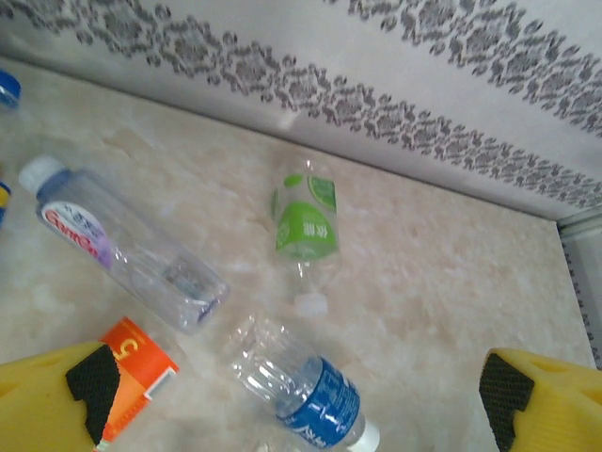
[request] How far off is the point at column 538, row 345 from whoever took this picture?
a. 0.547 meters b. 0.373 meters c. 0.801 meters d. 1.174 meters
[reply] a
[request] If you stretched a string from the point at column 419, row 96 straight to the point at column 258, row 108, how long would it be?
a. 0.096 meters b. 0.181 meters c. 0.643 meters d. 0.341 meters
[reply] b
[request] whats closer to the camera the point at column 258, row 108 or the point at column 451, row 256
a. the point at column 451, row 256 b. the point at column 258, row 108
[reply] b
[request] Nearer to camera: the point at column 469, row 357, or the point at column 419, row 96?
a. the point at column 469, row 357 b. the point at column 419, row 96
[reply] b
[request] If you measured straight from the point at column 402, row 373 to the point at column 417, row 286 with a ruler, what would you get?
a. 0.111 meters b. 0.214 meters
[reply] a
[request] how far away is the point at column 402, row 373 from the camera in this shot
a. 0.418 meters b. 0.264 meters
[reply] a
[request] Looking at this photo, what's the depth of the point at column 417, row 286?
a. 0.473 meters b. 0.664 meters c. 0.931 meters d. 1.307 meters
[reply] a
